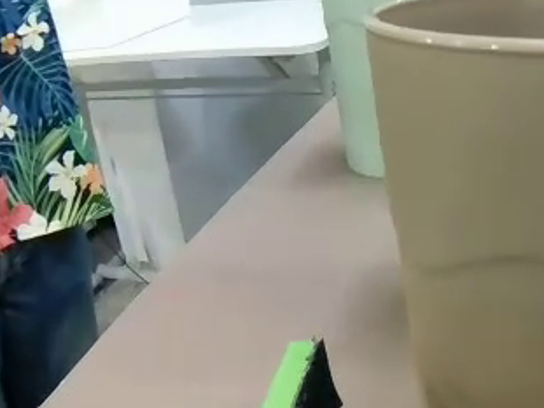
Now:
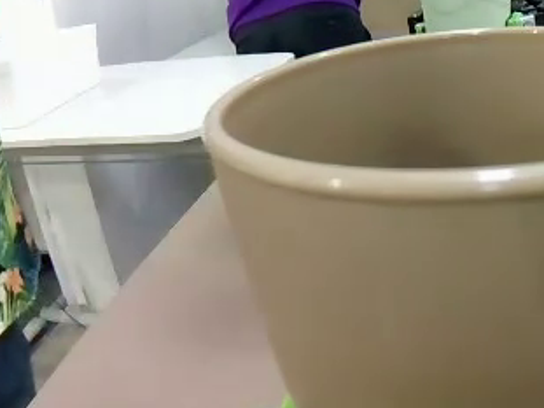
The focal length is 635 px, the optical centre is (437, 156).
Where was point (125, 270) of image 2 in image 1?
[192, 227]
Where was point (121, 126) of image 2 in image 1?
[224, 43]
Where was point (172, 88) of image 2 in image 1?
[270, 18]
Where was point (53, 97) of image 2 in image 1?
[141, 22]
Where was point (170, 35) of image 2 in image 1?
out of view
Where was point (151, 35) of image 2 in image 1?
out of view
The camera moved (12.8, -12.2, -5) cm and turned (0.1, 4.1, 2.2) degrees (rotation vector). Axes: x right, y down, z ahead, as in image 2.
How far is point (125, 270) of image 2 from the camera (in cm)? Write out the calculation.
Same point in image 1: (192, 227)
Lens distortion: too large to triangulate
Depth ≈ 204.7 cm
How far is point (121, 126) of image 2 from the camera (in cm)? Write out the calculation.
Same point in image 1: (224, 43)
Lens distortion: too large to triangulate
Depth ≈ 105.7 cm
